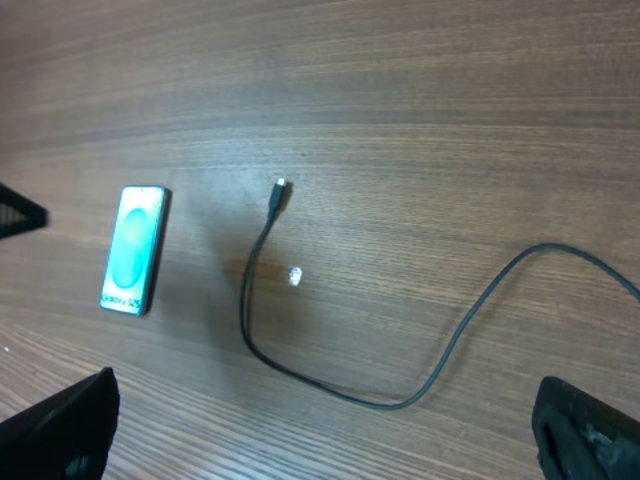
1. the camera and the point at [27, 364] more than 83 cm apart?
No
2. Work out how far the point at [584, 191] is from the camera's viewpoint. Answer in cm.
31.4 cm
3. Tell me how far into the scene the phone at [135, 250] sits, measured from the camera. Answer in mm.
485 mm
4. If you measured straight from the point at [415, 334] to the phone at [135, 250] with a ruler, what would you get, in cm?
32.1 cm
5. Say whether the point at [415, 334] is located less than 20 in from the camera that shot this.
Yes
